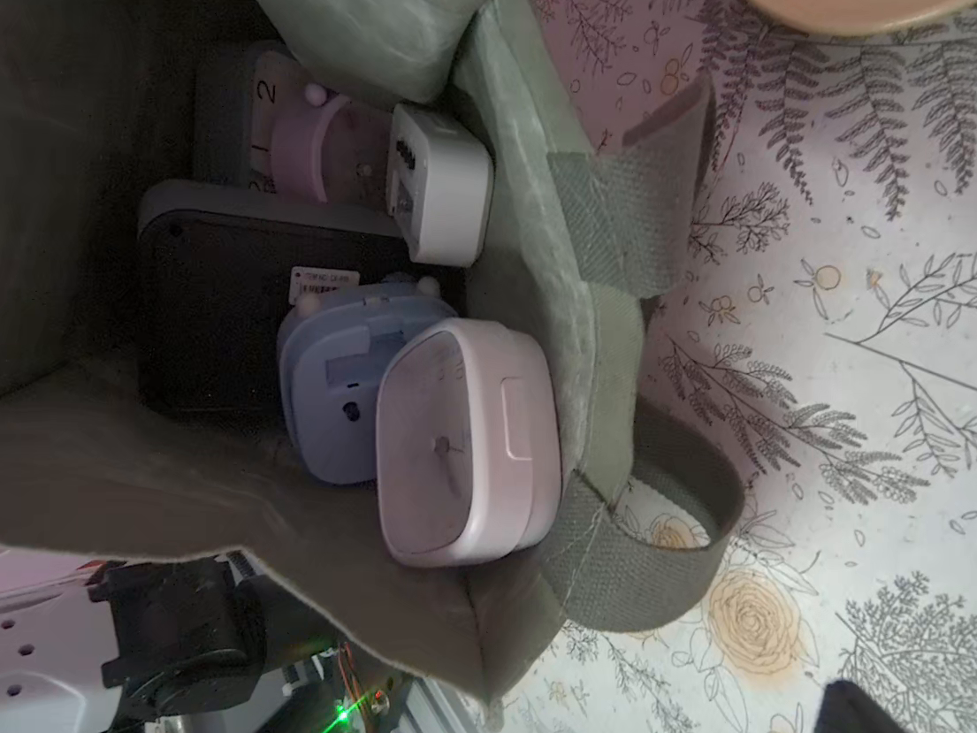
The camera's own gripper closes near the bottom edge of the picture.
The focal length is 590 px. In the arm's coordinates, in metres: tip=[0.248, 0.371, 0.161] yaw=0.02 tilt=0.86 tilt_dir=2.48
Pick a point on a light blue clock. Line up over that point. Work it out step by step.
Light blue clock: at (325, 379)
Where the gripper would land: (868, 554)
Offset right in the image ≈ -0.174 m
Offset up in the image ≈ 0.055 m
Image right, in the arm's axes = (cos(yaw), sin(yaw)) = (cos(0.02), sin(0.02)) = (1.000, 0.020)
Image up, in the arm's axes = (-sin(yaw), cos(yaw)) = (-0.020, 1.000)
Move = offset right · image right + offset up · image up = -0.174 · (1.000, 0.020) + 0.055 · (-0.020, 1.000) = (-0.175, 0.052) m
Goal = tip + move = (0.248, 0.371) + (-0.175, 0.052) = (0.073, 0.423) m
Length of the move = √((-0.175)² + 0.052²) = 0.183 m
Lined up already (within 0.02 m)? 0.183 ≥ 0.02, so no
